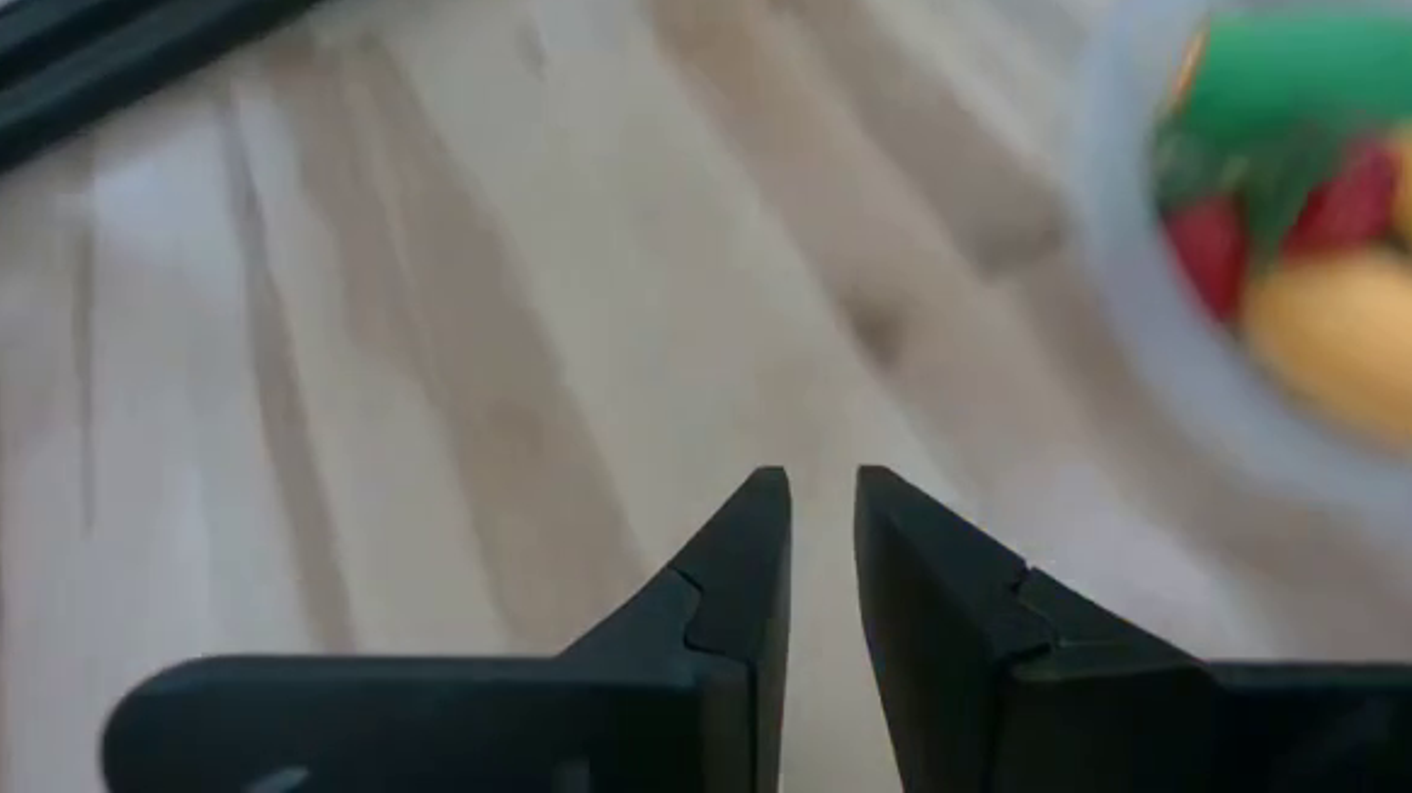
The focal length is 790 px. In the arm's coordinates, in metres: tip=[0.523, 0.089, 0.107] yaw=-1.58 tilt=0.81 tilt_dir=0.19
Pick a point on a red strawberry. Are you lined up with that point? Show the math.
Red strawberry: at (1206, 234)
Spot straight below the gripper: (874, 609)
Error right in the image ≈ 0.091 m
Error up in the image ≈ 0.086 m
Image right, in the arm's axes = (cos(yaw), sin(yaw)) = (cos(-1.58), sin(-1.58)) = (-0.009, -1.000)
Image up, in the arm's axes = (-sin(yaw), cos(yaw)) = (1.000, -0.009)
Move = error right × image right + error up × image up = 0.091 × (-0.009, -1.000) + 0.086 × (1.000, -0.009) = (0.085, -0.092) m
Target = tip + move = (0.523, 0.089) + (0.085, -0.092) = (0.608, -0.003) m
Distance to move = √(0.085² + (-0.092)²) = 0.125 m
Lined up (within 0.02 m)? 0.125 ≥ 0.02, so no
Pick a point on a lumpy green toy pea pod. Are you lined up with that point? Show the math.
Lumpy green toy pea pod: at (1287, 66)
Spot straight below the gripper: (874, 609)
Error right in the image ≈ 0.115 m
Error up in the image ≈ 0.124 m
Image right, in the arm's axes = (cos(yaw), sin(yaw)) = (cos(-1.58), sin(-1.58)) = (-0.009, -1.000)
Image up, in the arm's axes = (-sin(yaw), cos(yaw)) = (1.000, -0.009)
Move = error right × image right + error up × image up = 0.115 × (-0.009, -1.000) + 0.124 × (1.000, -0.009) = (0.123, -0.116) m
Target = tip + move = (0.523, 0.089) + (0.123, -0.116) = (0.646, -0.027) m
Distance to move = √(0.123² + (-0.116)²) = 0.169 m
Lined up (within 0.02 m)? 0.169 ≥ 0.02, so no
